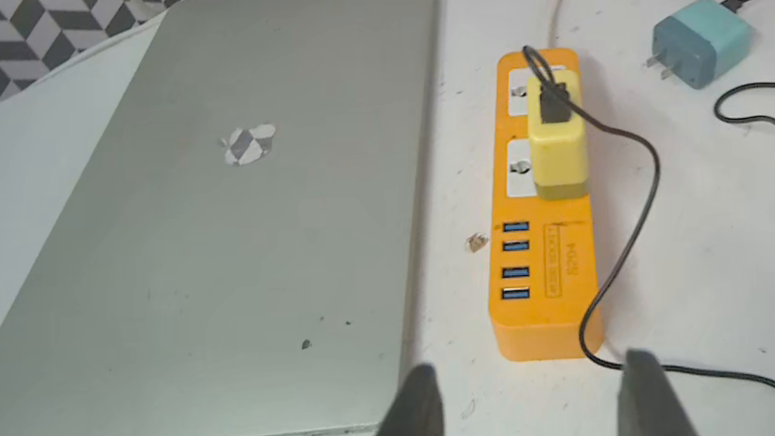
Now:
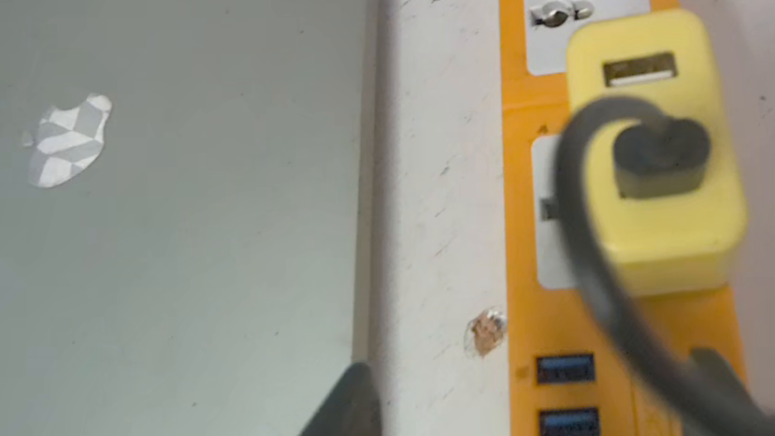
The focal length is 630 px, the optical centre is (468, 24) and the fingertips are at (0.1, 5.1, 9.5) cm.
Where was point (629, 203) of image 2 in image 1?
[542, 125]
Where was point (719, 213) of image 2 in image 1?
[575, 128]
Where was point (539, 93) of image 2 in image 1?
[510, 121]
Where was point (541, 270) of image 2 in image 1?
[509, 191]
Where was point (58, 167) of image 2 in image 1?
[243, 157]
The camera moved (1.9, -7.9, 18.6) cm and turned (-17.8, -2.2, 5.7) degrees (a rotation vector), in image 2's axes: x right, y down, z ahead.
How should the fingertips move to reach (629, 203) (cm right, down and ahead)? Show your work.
Same point in image 1: (542, 125)
Lens distortion: small
Corrected for the turn = (542, 125) rotated by (17.8, 2.2, -5.7) degrees = (567, -81)
Disparity in y = -81 − 203 = -284 px
Pixels from centre = -81 − 24 = -105 px
Depth = (focal length × move down − pixels from centre × move ahead) / disparity = (630 × (-7.9) − (-105) × 18.6) / (-284) = (-4977 − (-1953)) / (-284) = -3024 / (-284) = 10.6 cm
Right of the camera ≈ 2.7 cm
Down from the camera ≈ 2.8 cm
From the fingertips = (right, down, depth) − fingertips = (2.7, 2.8, 10.6) − (0.1, 5.1, 9.5) = (2.6, -2.3, 1.1) cm
Between the fingers? no
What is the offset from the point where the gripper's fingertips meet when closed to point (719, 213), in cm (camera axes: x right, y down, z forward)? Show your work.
Same point in image 1: (575, 128)
Lens distortion: small
Corrected for the turn = (575, 128) rotated by (17.8, 2.2, -5.7) degrees = (600, -82)
Disparity in y = -82 − 213 = -295 px
Pixels from centre = -82 − 24 = -106 px
Depth = (focal length × move down − pixels from centre × move ahead) / disparity = (630 × (-7.9) − (-106) × 18.6) / (-295) = (-4977 − (-1971.6)) / (-295) = -3005.4 / (-295) = 10.2 cm
Right of the camera ≈ 4.1 cm
Down from the camera ≈ 2.9 cm
From the fingertips = (right, down, depth) − fingertips = (4.1, 2.9, 10.2) − (0.1, 5.1, 9.5) = (4.0, -2.2, 0.7) cm
Between the fingers? no
